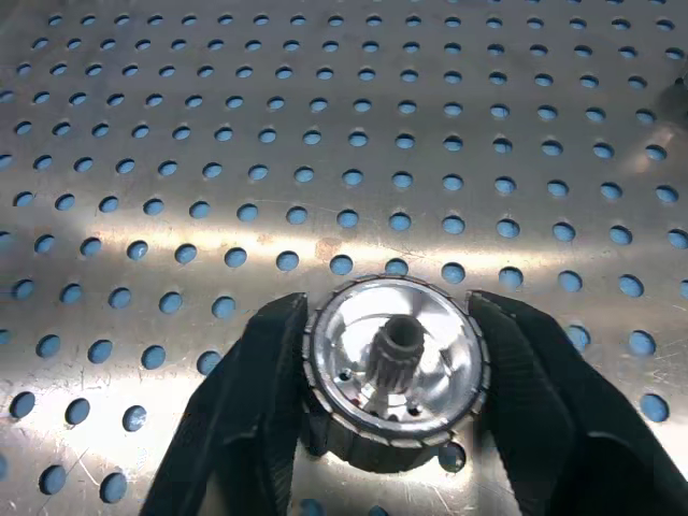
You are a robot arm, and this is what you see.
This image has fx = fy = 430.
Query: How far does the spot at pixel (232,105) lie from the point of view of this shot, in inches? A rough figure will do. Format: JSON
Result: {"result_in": 6}
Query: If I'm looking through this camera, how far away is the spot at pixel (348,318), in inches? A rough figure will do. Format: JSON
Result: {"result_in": 4}
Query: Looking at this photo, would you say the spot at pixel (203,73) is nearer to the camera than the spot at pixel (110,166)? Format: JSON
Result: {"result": false}
